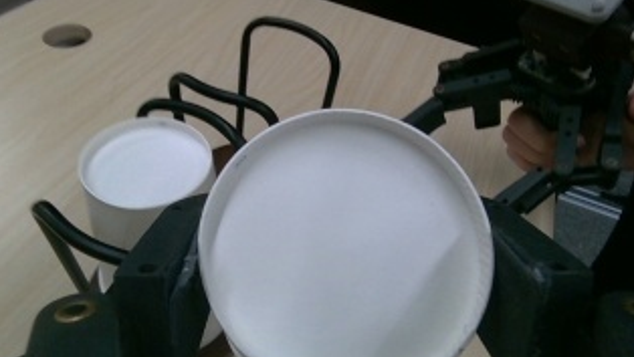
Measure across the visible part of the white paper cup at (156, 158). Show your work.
Physical size: about 5.5 cm
Edge pixels: (89, 209), (194, 130)
Size in the image = sqrt((194 - 89)^2 + (209 - 130)^2) = 131 px
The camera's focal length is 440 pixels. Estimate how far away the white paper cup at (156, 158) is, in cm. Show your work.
Depth = focal length * physical size / size in the image = 440 * 5.5 / 131 = 18.5 cm
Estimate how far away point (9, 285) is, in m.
0.279
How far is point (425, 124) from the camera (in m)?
0.292
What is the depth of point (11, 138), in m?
0.362
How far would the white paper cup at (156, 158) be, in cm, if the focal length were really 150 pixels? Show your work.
Depth = focal length * physical size / size in the image = 150 * 5.5 / 131 = 6.3 cm
